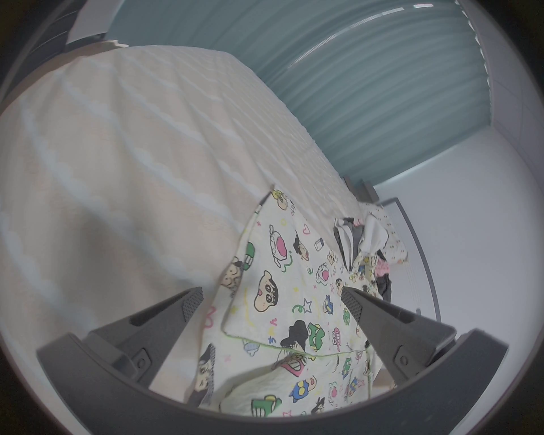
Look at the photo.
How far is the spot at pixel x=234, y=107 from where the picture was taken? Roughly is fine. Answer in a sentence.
From where the picture was taken, the spot at pixel x=234, y=107 is about 30 cm away.
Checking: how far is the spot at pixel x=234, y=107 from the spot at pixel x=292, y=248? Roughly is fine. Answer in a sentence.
Measured point to point, the spot at pixel x=234, y=107 and the spot at pixel x=292, y=248 are 35 cm apart.
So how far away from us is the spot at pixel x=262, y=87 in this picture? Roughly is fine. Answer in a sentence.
Along the camera's viewing axis, the spot at pixel x=262, y=87 is 63 cm out.
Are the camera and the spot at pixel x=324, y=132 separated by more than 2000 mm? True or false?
False.
